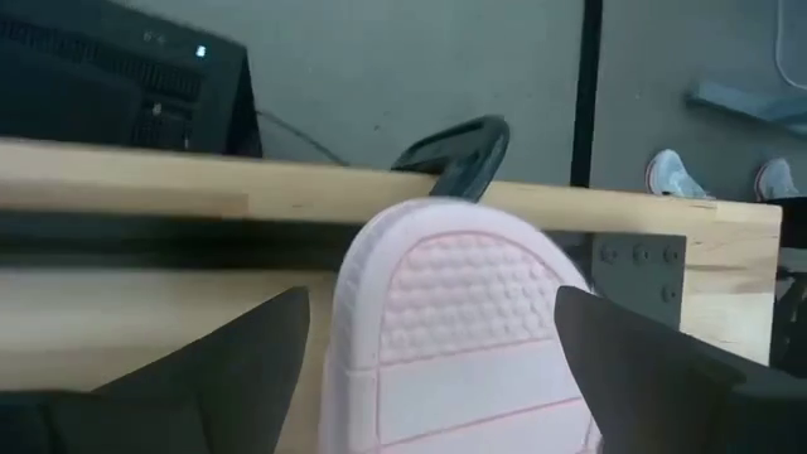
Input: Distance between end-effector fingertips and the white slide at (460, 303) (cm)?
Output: approx. 0.9 cm
